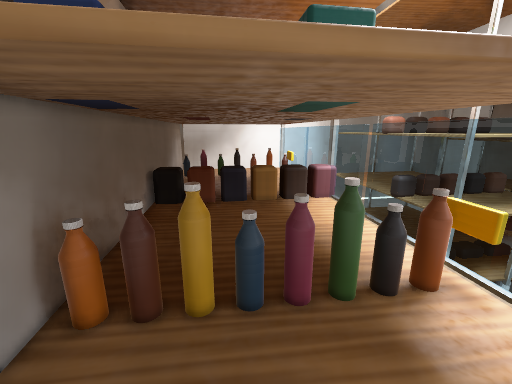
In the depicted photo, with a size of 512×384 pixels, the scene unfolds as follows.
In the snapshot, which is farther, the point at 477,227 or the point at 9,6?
the point at 477,227

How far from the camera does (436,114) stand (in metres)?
4.401

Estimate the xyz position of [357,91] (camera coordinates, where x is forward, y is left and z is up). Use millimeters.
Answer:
(483, -201, 199)

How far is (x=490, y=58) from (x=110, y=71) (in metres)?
0.456

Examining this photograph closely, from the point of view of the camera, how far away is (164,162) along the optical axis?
6.701ft

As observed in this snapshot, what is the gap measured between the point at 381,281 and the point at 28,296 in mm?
921

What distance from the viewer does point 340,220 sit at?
0.657m

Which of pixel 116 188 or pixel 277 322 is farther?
pixel 116 188

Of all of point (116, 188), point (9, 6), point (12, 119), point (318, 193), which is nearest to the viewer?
point (9, 6)

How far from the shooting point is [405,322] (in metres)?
0.623

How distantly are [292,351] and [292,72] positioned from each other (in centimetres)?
55.9

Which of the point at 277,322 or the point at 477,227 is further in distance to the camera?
the point at 477,227

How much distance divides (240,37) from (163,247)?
956 mm

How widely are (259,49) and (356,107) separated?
68.5 centimetres

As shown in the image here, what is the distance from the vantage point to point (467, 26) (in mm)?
2710

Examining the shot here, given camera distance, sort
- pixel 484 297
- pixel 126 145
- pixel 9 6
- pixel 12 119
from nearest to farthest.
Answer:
pixel 9 6 < pixel 12 119 < pixel 484 297 < pixel 126 145

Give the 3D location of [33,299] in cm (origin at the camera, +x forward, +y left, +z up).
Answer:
(59.0, 53.9, -26.1)

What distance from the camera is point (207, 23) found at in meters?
0.223

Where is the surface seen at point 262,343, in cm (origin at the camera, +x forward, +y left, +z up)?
(56.2, -1.5, -35.0)

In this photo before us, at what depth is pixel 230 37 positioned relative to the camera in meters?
0.228

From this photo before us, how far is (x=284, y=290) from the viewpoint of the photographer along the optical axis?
2.306 feet

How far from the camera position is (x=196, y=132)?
3867 mm

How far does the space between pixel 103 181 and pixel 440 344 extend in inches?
46.19
